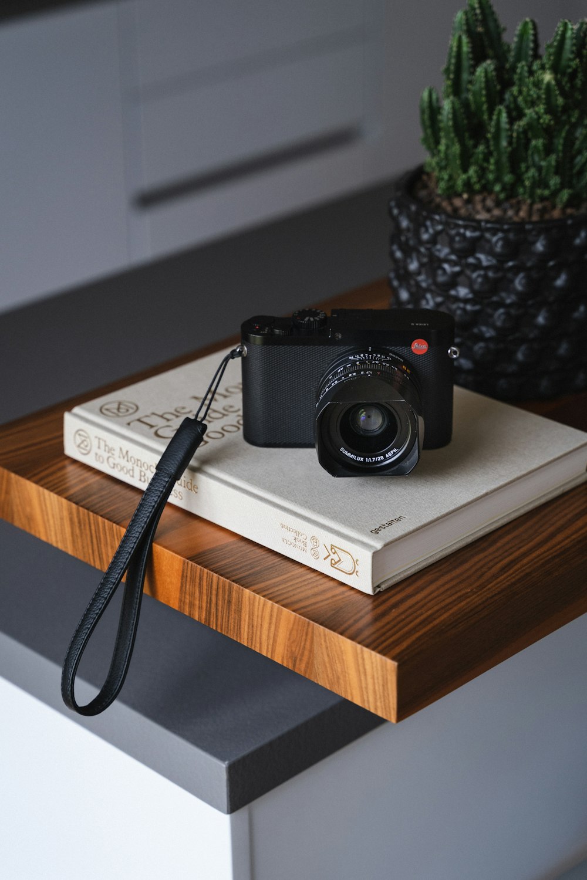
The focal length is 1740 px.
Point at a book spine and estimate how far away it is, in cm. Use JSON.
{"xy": [222, 505], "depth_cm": 104.9}
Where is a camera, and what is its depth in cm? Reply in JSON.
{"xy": [350, 385], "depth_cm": 101.5}
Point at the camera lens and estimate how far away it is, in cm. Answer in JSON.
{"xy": [368, 415], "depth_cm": 103.3}
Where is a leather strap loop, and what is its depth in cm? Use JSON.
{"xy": [135, 574], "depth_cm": 105.1}
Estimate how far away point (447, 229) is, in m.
1.175
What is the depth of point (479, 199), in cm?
119.3
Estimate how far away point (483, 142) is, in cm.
117.8
